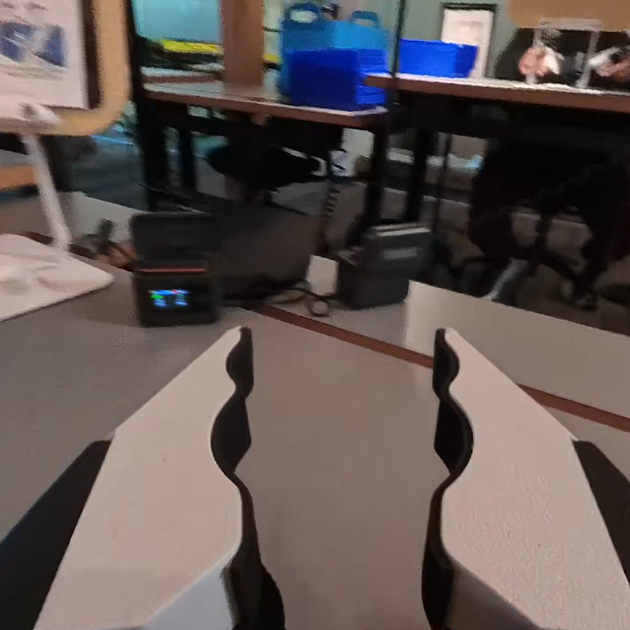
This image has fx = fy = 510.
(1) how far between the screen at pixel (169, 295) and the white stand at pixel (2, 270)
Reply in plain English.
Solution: roughly 21.3 cm
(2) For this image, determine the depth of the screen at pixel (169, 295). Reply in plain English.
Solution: It's 47.0 cm away.
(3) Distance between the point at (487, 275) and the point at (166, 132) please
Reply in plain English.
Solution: About 160.5 cm apart.
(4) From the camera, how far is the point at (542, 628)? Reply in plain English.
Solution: The camera is 5.6 cm from the point at (542, 628).
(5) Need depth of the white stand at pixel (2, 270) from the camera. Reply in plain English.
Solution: Roughly 55.6 cm.
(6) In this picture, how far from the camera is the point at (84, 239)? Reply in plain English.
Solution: Estimated at 65.3 cm.
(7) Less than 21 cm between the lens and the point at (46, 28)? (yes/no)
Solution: No.
